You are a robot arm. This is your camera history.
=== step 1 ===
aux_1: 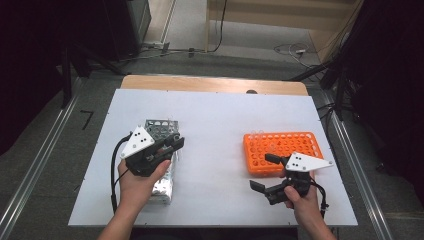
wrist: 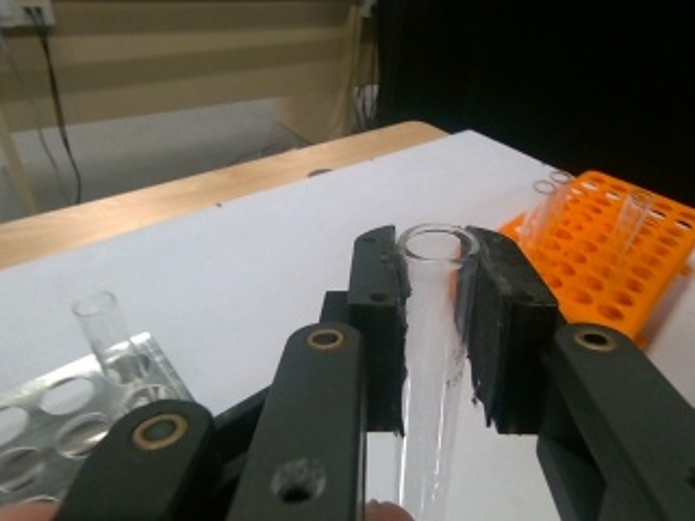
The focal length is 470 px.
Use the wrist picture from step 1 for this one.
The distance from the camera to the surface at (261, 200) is 1.6 ft.
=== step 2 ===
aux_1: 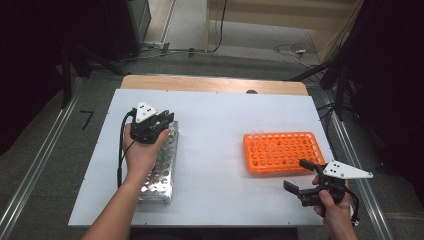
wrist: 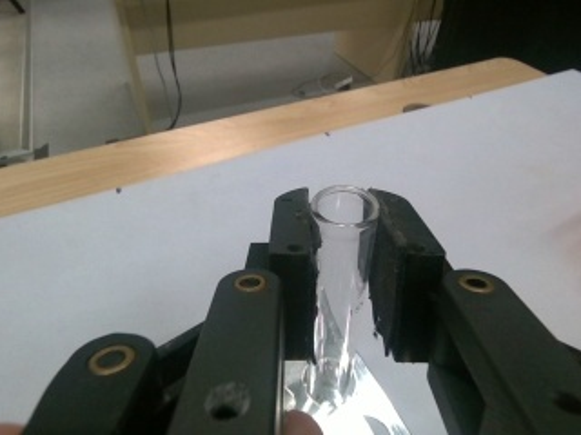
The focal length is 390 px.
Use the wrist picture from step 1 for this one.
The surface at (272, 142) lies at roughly 7.1 ft from the camera.
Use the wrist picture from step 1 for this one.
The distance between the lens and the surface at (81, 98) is 4.6 ft.
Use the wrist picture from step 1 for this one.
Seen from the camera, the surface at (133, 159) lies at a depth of 6.3 ft.
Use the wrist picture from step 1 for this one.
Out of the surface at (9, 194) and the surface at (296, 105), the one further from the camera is the surface at (296, 105).
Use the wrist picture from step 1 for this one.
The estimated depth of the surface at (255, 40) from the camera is 5.2 ft.
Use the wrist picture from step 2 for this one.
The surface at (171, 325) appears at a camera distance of 0.8 ft.
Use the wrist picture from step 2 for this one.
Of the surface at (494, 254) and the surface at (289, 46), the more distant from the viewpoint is the surface at (289, 46).
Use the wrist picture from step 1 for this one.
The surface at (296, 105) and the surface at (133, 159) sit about 2.4 ft from each other.
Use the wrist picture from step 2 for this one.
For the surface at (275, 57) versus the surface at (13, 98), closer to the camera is the surface at (13, 98).
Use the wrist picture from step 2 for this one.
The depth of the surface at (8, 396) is 0.7 ft.
